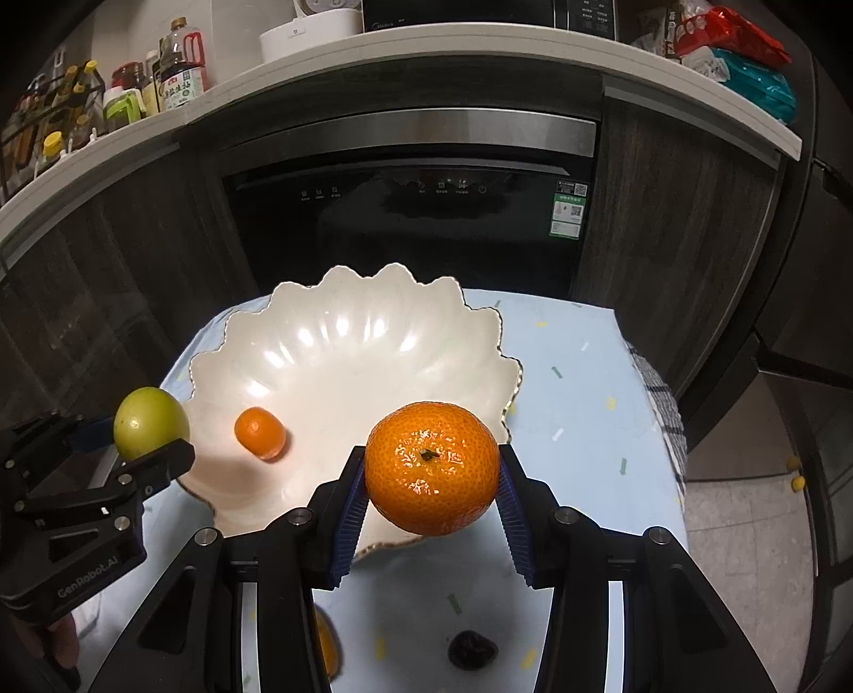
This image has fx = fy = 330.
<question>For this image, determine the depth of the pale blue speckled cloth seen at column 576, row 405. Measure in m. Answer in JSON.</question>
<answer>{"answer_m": 0.276}</answer>
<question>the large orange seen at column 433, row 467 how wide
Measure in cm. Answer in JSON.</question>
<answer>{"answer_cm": 4.2}</answer>
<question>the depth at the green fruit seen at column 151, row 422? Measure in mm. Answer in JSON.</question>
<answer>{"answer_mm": 115}</answer>
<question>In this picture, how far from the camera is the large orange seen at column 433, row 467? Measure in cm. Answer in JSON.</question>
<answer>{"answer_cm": 9.1}</answer>
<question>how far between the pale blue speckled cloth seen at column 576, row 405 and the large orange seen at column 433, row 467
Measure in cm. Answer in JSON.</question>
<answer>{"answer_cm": 22.6}</answer>
